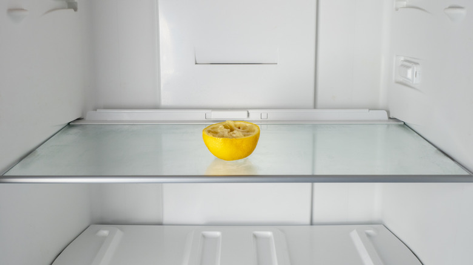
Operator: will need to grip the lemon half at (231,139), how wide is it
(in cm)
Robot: Around 5.9 centimetres, I'd say.
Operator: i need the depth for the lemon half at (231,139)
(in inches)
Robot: It's about 29.2 inches away.
